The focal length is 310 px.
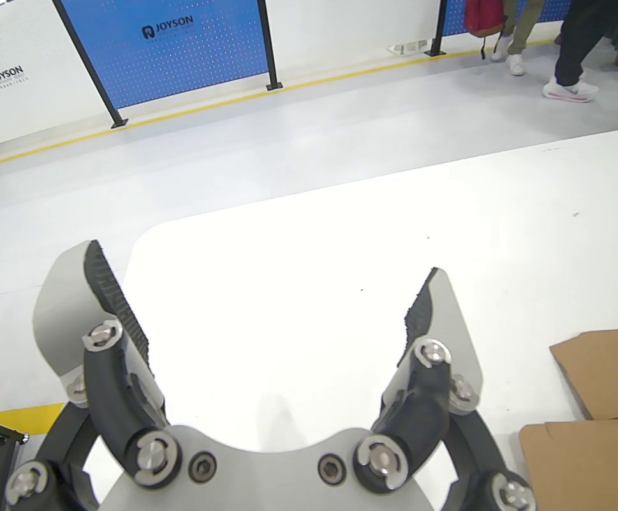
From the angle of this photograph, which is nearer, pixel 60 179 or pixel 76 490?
pixel 76 490

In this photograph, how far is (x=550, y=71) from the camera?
230.5 centimetres

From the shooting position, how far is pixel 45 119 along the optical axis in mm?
2166

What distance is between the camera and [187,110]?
2429 mm

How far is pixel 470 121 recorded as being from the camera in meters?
1.915

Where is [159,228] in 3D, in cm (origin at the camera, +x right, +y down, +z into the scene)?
(-22.1, -4.0, 42.8)

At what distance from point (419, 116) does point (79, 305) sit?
2240mm

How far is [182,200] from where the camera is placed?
5.365 ft

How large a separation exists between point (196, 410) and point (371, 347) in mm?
170

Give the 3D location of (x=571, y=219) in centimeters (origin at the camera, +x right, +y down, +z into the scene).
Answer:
(30.7, -4.2, 38.4)

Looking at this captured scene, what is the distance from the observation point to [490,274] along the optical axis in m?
0.340

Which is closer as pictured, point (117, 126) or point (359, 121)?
point (359, 121)

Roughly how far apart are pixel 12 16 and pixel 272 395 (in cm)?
302.9

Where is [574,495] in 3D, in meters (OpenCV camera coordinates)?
(0.180, 0.161, 0.206)

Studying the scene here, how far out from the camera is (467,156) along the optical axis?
5.487 ft

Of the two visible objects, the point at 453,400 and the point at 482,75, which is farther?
the point at 482,75

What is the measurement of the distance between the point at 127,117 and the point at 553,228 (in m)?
2.957

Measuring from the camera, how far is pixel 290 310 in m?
0.326

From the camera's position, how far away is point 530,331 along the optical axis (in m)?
0.295

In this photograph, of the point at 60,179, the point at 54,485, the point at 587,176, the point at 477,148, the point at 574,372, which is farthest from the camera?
the point at 60,179

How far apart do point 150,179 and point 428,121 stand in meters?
1.754

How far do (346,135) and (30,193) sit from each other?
223.0 cm

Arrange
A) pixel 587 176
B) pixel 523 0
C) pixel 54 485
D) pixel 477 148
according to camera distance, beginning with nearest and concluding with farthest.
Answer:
1. pixel 54 485
2. pixel 587 176
3. pixel 477 148
4. pixel 523 0
